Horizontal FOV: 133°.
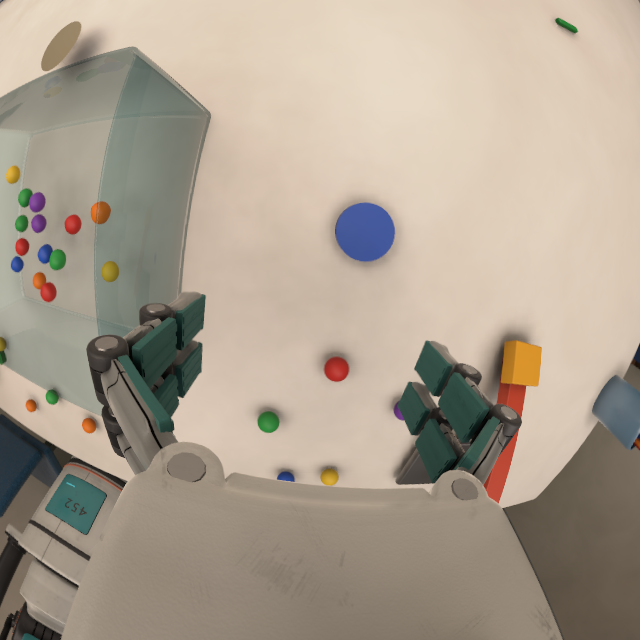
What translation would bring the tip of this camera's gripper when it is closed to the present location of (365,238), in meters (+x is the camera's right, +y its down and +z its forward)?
(0.044, -0.091, 0.080)

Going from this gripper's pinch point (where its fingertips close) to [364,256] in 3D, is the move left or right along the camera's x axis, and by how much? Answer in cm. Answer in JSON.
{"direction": "right", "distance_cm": 4.4}

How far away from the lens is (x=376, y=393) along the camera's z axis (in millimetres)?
304

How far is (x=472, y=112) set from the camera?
0.190m

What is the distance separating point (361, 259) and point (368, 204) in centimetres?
4.9

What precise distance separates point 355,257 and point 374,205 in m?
0.049

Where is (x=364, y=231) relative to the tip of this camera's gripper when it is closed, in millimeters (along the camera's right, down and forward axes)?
(43, -96, 78)

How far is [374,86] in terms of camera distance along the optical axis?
0.603 ft

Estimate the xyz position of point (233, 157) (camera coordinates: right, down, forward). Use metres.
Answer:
(-0.077, -0.144, 0.206)

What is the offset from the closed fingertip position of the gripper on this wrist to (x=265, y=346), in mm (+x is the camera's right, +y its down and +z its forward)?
(-51, 7, 129)

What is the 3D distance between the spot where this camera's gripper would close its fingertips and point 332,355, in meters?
0.138

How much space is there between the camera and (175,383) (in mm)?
108

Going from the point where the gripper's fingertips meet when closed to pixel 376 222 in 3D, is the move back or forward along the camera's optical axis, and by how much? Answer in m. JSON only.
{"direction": "forward", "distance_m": 0.075}

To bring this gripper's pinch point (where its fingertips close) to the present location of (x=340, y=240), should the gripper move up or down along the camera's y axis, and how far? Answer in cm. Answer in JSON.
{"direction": "up", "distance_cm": 8.8}

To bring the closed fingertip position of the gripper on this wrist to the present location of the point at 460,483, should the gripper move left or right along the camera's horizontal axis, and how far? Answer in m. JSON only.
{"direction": "right", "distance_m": 0.039}

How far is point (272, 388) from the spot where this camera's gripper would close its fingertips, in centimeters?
16.6

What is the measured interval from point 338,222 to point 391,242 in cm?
5.0

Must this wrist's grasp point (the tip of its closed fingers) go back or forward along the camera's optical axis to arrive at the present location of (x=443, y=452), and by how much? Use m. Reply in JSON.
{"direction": "back", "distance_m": 0.043}

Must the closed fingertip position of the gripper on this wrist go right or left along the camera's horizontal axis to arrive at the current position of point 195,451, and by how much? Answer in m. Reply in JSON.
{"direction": "left", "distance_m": 0.021}

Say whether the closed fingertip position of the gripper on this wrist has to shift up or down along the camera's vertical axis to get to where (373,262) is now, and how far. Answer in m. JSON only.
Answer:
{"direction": "up", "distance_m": 0.074}
